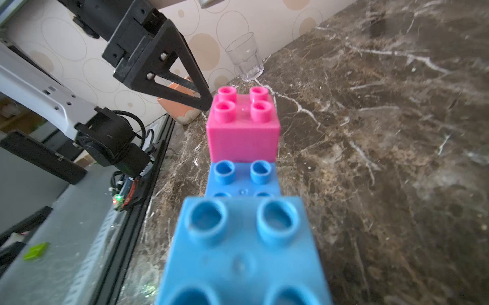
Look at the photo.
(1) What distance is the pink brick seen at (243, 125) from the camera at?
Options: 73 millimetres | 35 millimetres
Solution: 73 millimetres
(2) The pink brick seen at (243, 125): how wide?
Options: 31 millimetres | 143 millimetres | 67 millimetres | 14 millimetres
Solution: 31 millimetres
